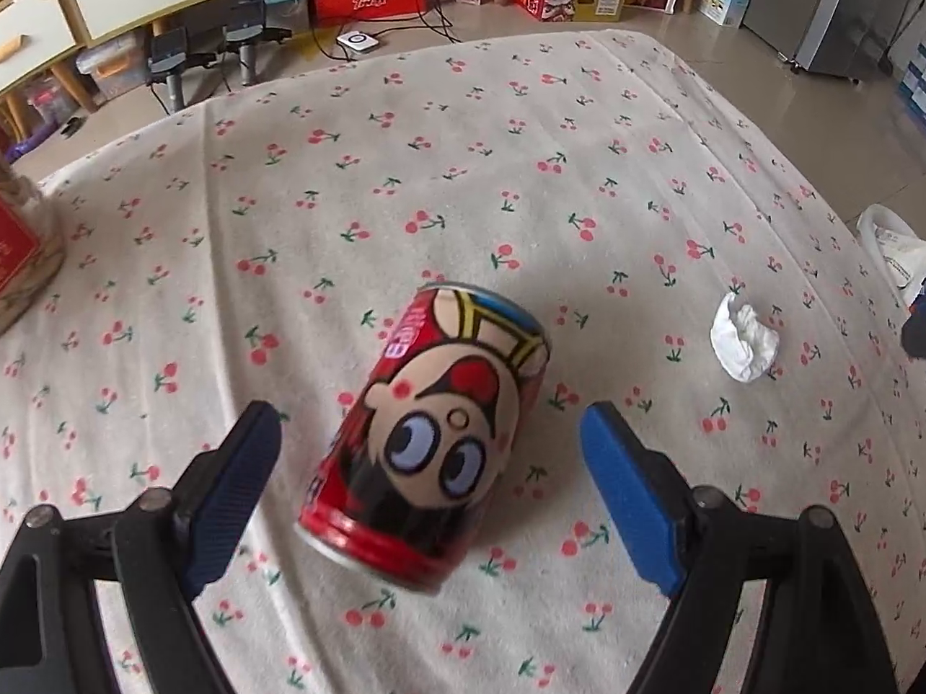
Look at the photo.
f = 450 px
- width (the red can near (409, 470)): 4 cm.
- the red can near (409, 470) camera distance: 10 cm.
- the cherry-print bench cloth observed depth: 20 cm.
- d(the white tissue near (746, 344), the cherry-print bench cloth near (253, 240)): 22 cm.
